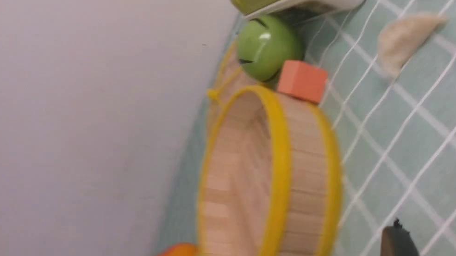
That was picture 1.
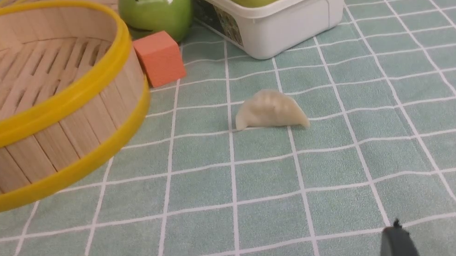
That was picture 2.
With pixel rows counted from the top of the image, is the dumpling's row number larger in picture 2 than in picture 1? yes
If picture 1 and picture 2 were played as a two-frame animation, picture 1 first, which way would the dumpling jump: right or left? left
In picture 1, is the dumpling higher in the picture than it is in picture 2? yes
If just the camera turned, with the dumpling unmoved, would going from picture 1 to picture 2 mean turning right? yes
